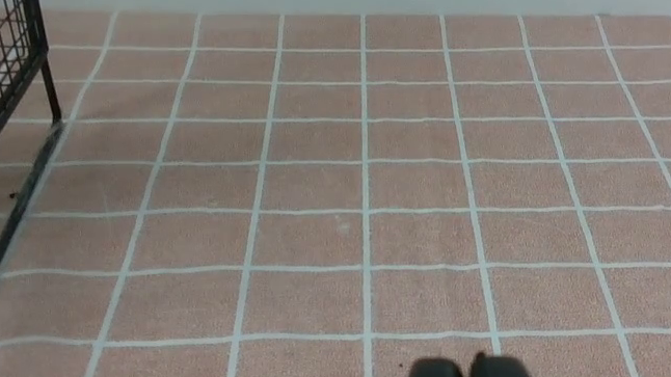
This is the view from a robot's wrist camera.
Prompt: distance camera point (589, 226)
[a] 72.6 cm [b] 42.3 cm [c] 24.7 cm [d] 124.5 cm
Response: b

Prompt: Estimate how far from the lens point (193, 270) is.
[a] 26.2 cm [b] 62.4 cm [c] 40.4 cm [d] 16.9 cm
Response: c

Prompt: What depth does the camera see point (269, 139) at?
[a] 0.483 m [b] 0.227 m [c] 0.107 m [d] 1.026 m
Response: a

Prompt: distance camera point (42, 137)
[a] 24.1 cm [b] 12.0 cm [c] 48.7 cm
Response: c

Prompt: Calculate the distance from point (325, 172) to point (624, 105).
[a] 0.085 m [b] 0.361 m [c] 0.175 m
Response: c

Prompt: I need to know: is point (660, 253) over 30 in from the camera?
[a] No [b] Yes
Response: a

